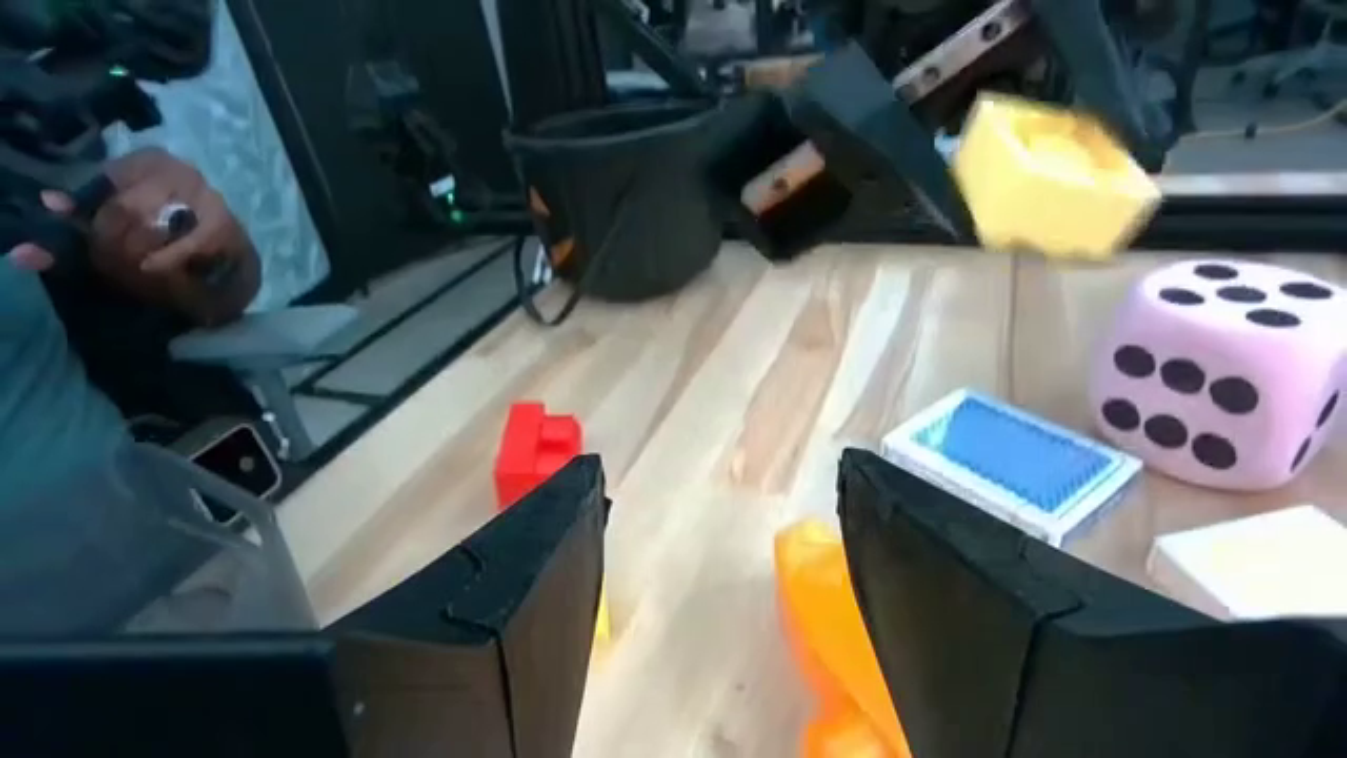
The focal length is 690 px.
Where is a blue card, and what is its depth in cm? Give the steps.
Location: (1017, 457)
Opposite edges: (912, 416), (1106, 507)
Apparent size = sqrt((1106 - 912)**2 + (507 - 416)**2) = 214 px
Actual size ~ 9.3 cm
Distance from the camera = focal length * actual size / apparent size = 690 * 9.3 / 214 = 30.0 cm
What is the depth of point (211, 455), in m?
0.356
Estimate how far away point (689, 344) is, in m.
0.486
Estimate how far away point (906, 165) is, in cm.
18.5
